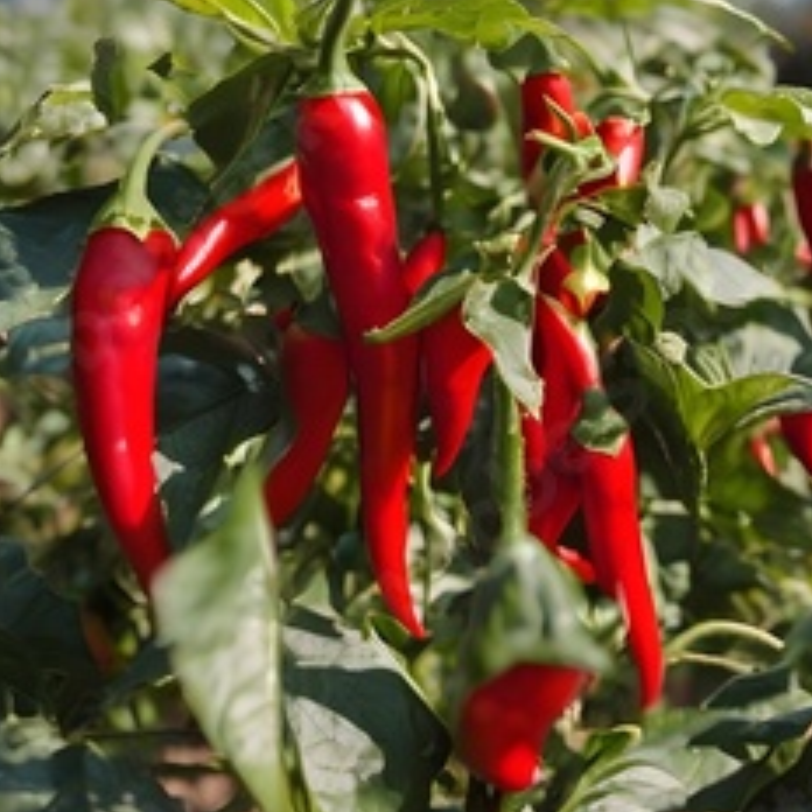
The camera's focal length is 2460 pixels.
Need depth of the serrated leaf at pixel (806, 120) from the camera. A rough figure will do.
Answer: 62 cm.
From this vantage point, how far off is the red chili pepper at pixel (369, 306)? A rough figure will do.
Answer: 59 cm.
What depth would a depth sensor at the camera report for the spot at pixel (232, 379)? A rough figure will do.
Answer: 64 cm.
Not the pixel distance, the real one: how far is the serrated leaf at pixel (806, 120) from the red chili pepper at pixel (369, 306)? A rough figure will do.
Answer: 12 cm.
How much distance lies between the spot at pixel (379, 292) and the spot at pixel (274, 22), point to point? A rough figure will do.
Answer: 7 cm.
